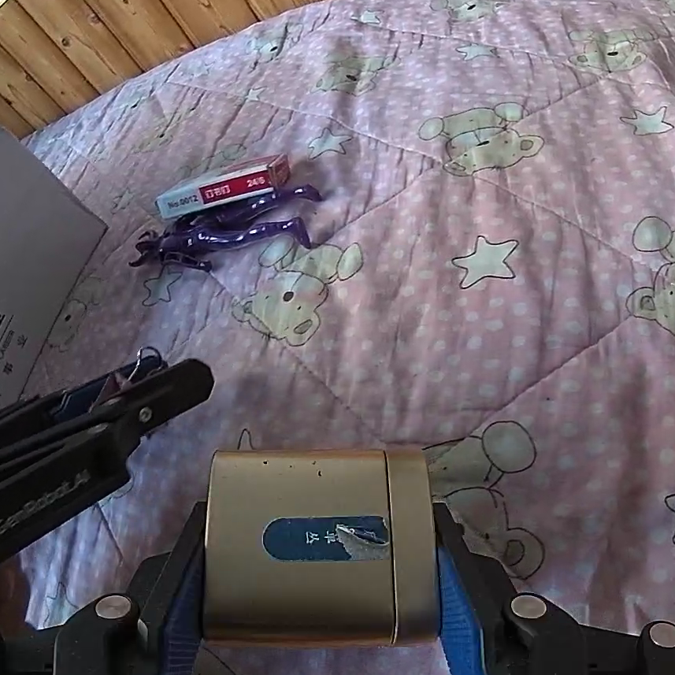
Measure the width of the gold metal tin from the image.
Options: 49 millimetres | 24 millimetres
49 millimetres
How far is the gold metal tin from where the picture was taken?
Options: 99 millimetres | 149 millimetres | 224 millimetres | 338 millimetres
99 millimetres
